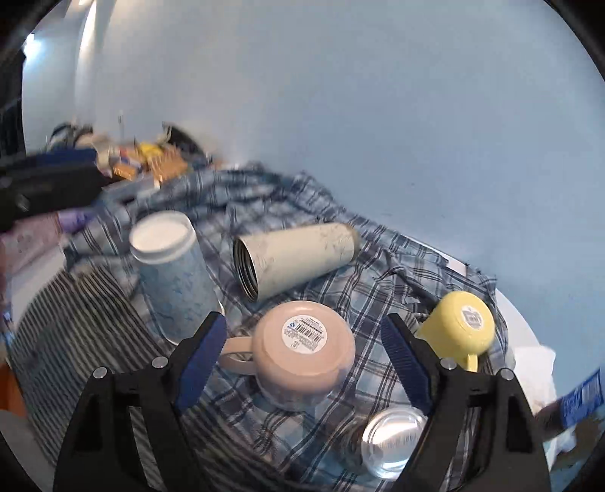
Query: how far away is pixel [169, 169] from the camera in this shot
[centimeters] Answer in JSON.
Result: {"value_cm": 48.6}
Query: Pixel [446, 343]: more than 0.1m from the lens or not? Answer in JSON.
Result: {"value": true}
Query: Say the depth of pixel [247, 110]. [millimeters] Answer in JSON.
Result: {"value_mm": 497}
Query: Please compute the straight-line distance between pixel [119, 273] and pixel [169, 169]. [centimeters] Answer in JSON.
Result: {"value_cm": 32.2}
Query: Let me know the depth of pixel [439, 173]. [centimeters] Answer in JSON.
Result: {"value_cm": 36.8}
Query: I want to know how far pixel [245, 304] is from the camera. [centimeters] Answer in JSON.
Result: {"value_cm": 27.9}
